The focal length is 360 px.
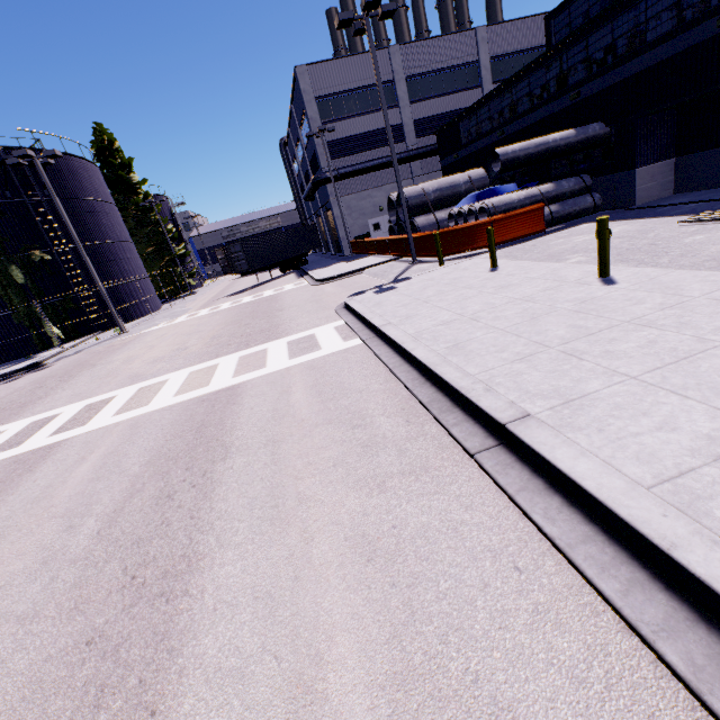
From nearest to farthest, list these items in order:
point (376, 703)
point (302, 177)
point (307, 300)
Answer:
point (376, 703) → point (307, 300) → point (302, 177)

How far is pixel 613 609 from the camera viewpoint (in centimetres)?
221

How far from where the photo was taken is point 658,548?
224 centimetres

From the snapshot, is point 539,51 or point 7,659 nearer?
point 7,659

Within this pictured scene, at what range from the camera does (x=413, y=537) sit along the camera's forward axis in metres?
3.10

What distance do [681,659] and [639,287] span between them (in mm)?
6327

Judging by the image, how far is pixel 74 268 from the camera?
24906 millimetres

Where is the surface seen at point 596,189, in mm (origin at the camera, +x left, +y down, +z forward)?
(-11491, -8270, 17469)

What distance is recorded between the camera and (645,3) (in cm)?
1334

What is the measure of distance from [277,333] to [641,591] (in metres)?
10.8

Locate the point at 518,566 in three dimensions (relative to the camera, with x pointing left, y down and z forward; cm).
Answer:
(-116, 151, 263)

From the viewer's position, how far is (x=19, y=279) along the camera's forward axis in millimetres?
21672

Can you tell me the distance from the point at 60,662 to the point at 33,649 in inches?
16.1

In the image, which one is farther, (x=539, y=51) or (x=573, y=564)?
(x=539, y=51)

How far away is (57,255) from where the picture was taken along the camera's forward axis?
79.1 feet

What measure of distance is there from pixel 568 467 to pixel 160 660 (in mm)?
3496

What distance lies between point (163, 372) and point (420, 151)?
30.0 metres

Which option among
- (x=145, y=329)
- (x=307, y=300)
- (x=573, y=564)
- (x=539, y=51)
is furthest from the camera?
(x=539, y=51)

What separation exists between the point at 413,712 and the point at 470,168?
30755 mm

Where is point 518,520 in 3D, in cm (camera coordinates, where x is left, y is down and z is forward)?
(-131, 133, 299)

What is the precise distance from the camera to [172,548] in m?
3.74

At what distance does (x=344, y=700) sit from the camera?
2.15m

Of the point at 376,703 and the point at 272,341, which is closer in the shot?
the point at 376,703
